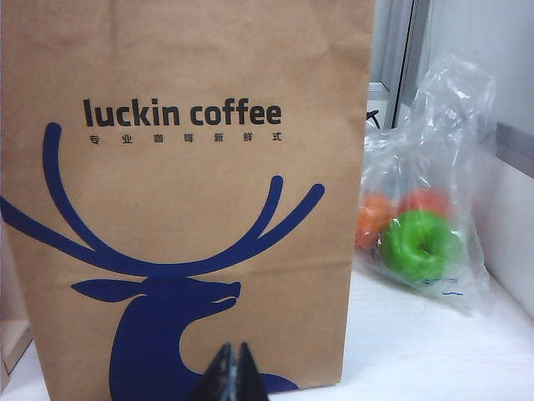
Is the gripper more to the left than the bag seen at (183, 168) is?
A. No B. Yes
A
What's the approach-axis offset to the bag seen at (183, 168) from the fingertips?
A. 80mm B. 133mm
B
